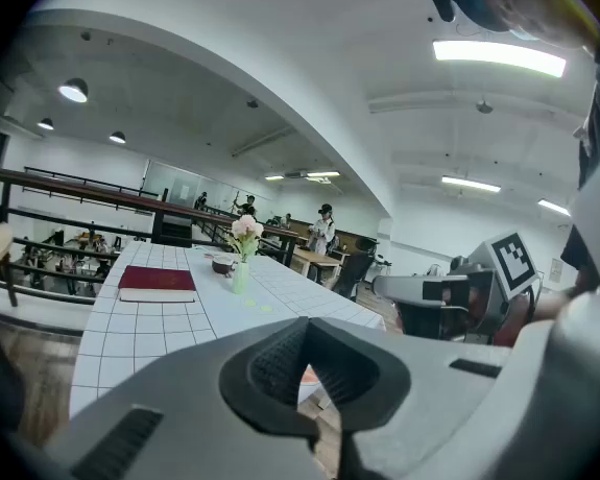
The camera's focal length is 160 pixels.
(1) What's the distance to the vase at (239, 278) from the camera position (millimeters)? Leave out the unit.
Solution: 567
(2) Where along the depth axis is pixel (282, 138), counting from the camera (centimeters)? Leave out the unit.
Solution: 386.9
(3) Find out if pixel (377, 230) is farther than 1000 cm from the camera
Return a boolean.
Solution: false
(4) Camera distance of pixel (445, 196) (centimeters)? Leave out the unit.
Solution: 337.2
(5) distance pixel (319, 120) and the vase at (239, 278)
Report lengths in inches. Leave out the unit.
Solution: 72.9
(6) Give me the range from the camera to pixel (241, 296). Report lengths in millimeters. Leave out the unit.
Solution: 566
